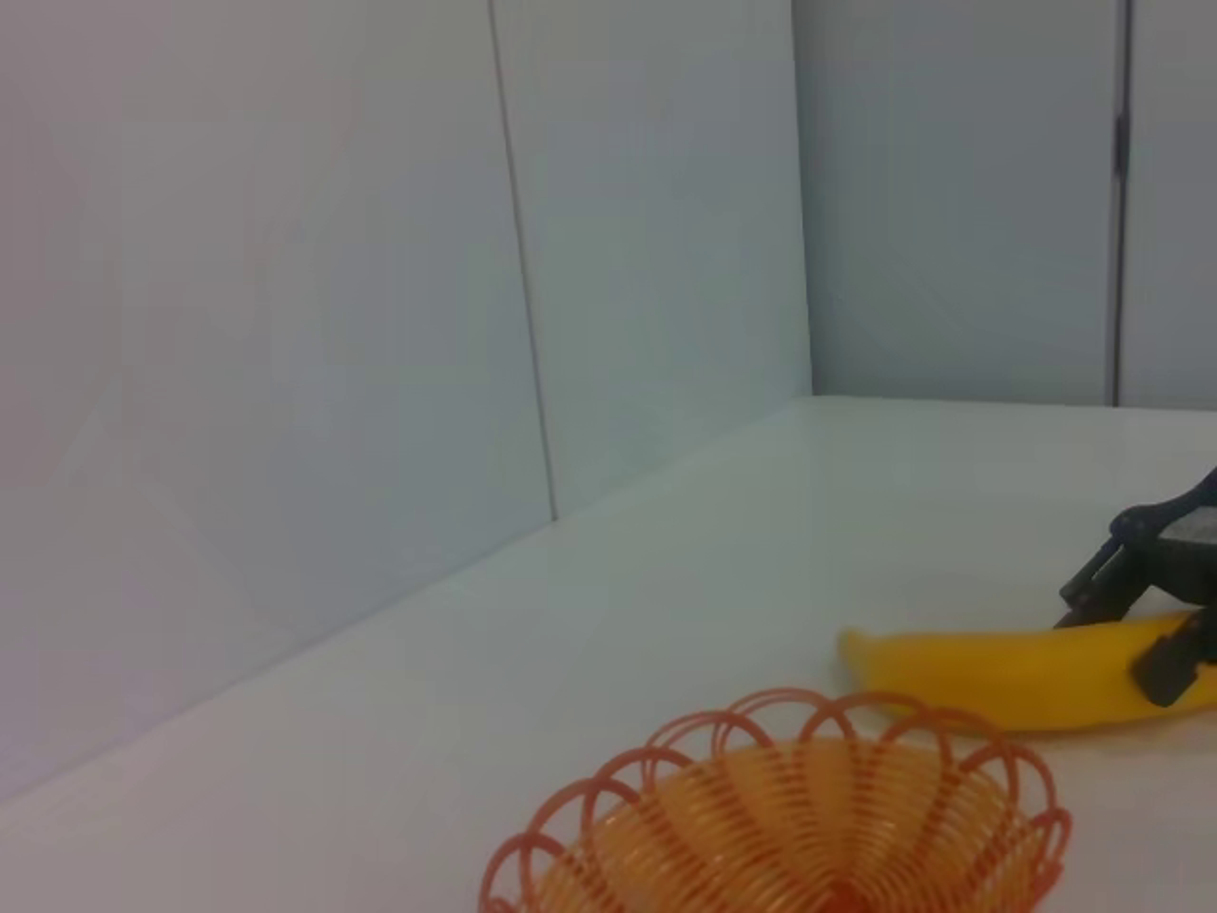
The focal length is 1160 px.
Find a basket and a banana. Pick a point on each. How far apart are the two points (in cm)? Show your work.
Basket: pixel (725, 816), depth ≈ 37.0 cm
Banana: pixel (1046, 679), depth ≈ 43.0 cm
Offset in the image plane ≈ 12.9 cm
Depth offset = 43.0 - 37.0 = 6.0 cm
Distance = sqrt(offset in the image plane^2 + depth offset^2) = sqrt(12.9^2 + 6.0^2) = 14.2 cm
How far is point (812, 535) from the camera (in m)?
0.671
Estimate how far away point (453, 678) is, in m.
0.539
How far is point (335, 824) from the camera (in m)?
0.430
